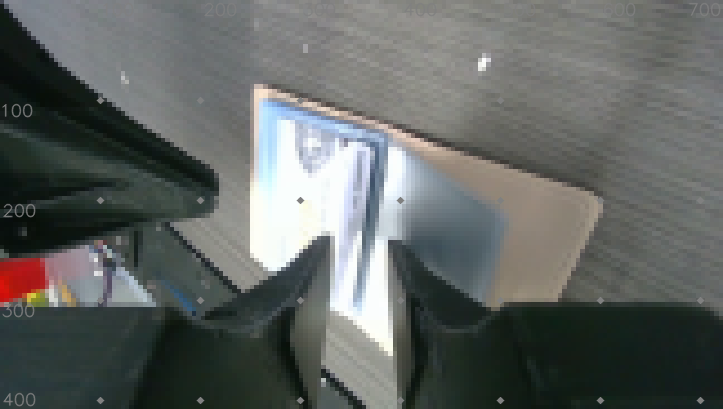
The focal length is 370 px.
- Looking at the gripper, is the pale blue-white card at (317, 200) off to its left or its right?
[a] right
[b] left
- b
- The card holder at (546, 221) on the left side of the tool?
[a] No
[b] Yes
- a
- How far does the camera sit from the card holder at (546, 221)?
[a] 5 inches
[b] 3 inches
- a
